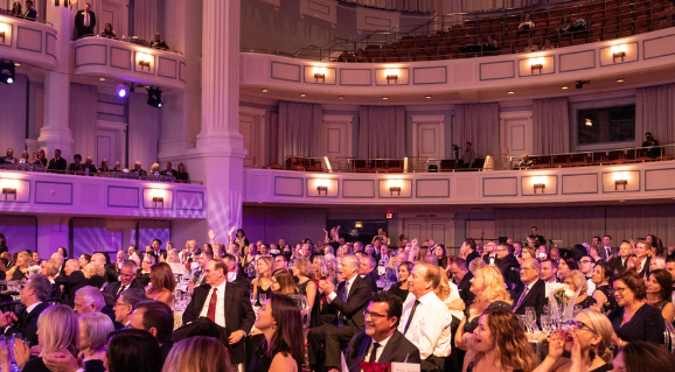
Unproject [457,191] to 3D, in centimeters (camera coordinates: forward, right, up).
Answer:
(1911, 308, -16)

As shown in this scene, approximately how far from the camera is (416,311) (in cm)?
484

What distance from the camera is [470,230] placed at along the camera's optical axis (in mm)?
20776

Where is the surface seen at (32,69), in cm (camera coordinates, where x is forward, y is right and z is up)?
(1657, -713, 273)

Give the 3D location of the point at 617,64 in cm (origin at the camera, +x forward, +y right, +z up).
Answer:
(1761, 647, 280)

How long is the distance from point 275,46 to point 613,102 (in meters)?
9.36

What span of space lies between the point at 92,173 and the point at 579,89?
1269 centimetres

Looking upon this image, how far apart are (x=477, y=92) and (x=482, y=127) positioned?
143 cm

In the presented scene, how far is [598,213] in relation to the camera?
1933 cm

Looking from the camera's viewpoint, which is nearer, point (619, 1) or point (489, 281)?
point (489, 281)

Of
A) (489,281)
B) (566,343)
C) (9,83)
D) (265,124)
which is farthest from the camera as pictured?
(265,124)

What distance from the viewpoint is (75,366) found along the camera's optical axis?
3168 millimetres

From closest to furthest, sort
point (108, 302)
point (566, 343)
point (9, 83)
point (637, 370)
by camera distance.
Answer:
point (637, 370) → point (566, 343) → point (108, 302) → point (9, 83)

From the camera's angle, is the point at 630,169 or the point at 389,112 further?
the point at 389,112

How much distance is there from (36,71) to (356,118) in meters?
9.10

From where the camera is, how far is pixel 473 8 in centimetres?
2362

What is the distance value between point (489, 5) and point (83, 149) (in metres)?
13.3

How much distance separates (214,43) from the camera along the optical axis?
1782 cm

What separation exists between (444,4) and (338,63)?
6.18 metres

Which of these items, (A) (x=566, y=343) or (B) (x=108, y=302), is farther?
(B) (x=108, y=302)

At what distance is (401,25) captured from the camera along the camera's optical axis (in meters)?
23.5

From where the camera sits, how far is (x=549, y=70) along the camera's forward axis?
18436 millimetres

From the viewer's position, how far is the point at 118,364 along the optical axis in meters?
2.61
